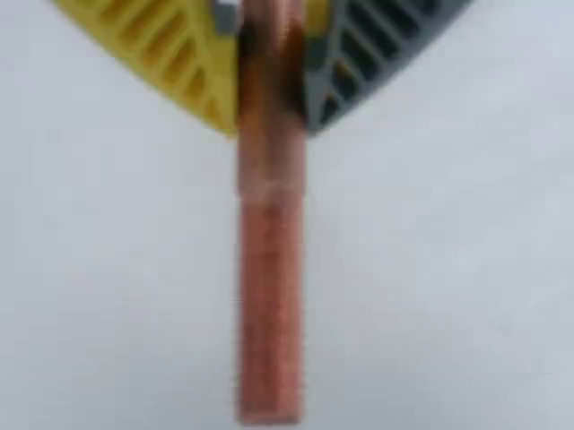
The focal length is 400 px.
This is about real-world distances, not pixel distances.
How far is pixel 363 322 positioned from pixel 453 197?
0.069 metres

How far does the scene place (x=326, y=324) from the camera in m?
0.192

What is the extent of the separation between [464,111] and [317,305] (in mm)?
107

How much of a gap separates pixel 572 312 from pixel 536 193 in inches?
2.16

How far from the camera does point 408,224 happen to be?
0.587 ft

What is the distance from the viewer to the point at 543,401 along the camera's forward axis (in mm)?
183

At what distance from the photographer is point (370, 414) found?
0.640 feet

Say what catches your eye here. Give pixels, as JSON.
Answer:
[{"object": "copper bolt", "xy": [269, 270]}]

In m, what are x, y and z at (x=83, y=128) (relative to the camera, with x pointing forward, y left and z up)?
(0.194, 0.097, 0.041)

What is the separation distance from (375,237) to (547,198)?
7.2 centimetres

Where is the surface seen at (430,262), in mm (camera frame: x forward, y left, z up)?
(180, -64, -21)

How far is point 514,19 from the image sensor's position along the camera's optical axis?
162 millimetres

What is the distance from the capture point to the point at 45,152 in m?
0.199

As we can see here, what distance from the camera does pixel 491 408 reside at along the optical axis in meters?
0.187

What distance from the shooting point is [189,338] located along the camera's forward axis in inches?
8.00
